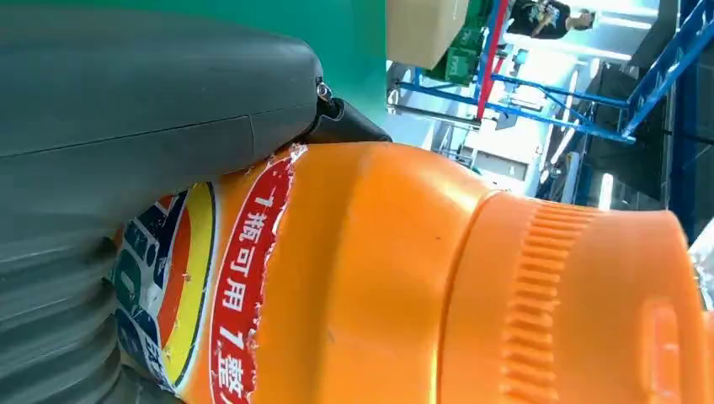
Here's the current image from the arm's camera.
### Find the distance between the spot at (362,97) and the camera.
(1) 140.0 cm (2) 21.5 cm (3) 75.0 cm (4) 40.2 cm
(3)

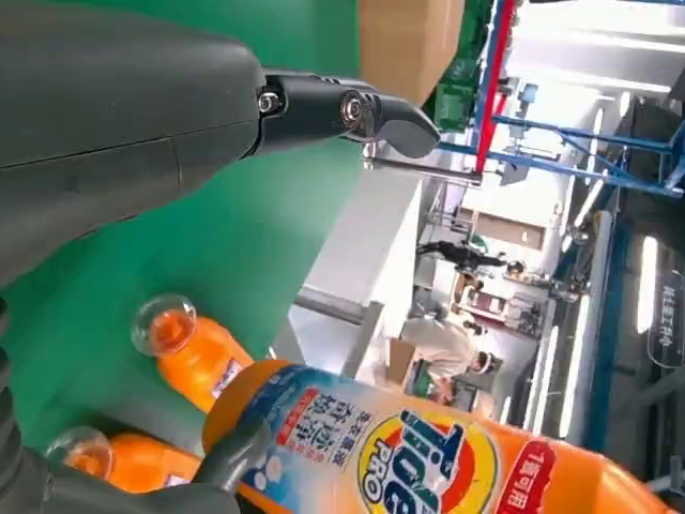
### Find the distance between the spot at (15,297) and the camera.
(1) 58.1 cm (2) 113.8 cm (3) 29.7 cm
(3)

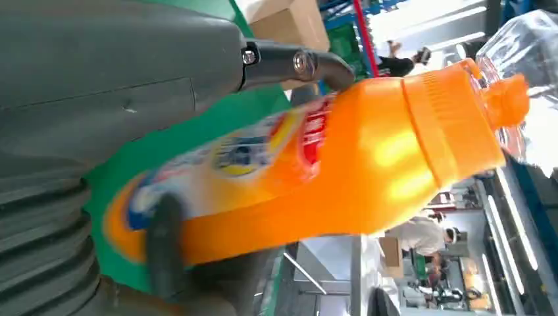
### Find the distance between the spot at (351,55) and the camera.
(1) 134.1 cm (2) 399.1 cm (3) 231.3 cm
(3)

